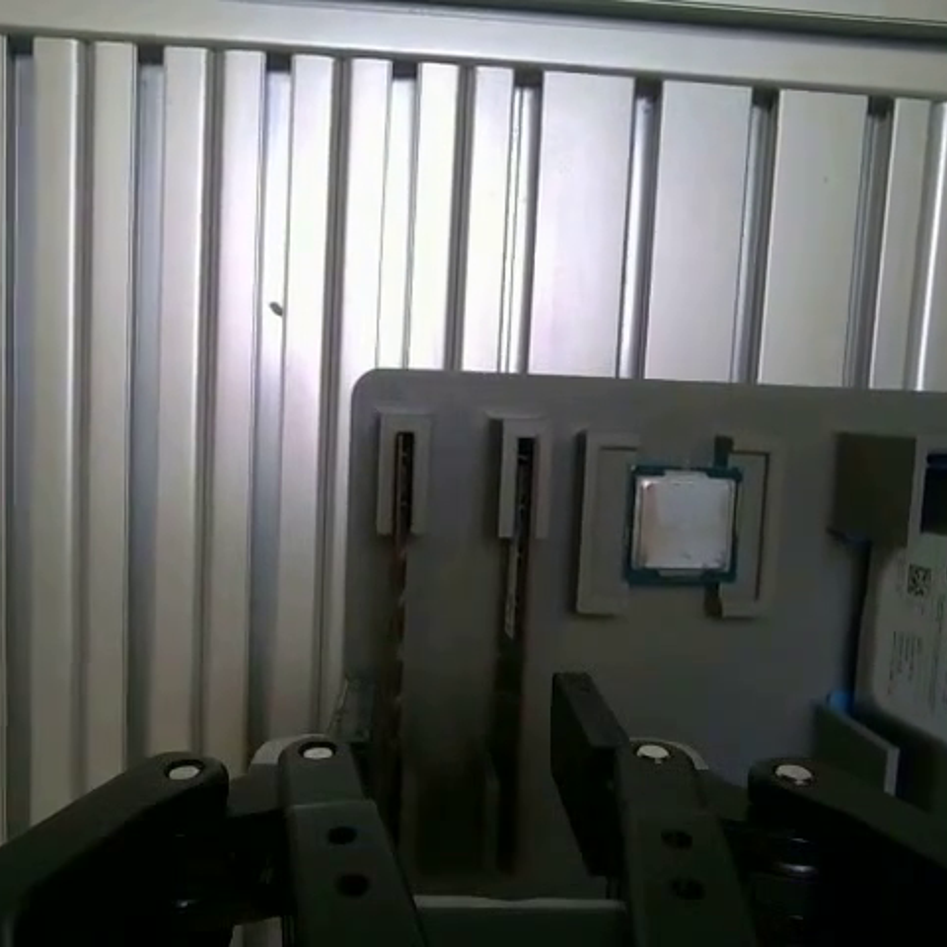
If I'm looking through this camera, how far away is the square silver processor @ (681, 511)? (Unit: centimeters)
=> Close to 24.4 centimeters.
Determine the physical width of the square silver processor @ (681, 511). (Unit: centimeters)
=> About 3.2 centimeters across.
